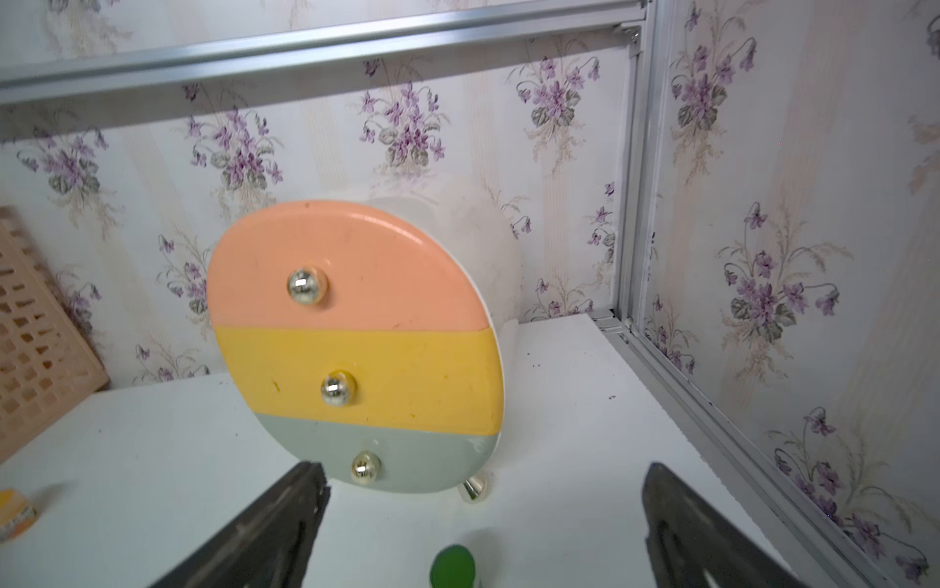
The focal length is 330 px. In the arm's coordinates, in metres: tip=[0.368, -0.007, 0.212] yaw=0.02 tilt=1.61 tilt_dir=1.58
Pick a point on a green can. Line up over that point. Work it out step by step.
Green can: at (452, 565)
Where the gripper would land: below the image
Error right in the image ≈ -0.040 m
Error up in the image ≈ 0.067 m
Image right, in the arm's axes = (cos(yaw), sin(yaw)) = (cos(0.02), sin(0.02)) = (1.000, 0.020)
Image up, in the arm's axes = (-sin(yaw), cos(yaw)) = (-0.020, 1.000)
Move = error right * image right + error up * image up = -0.040 * (1.000, 0.020) + 0.067 * (-0.020, 1.000) = (-0.041, 0.066) m
Goal = tip + move = (0.368, -0.007) + (-0.041, 0.066) = (0.327, 0.059) m
Distance to move = sqrt((-0.041)^2 + 0.066^2) = 0.078 m
Lined up before moving (within 0.02 m)? 0.078 >= 0.02, so no
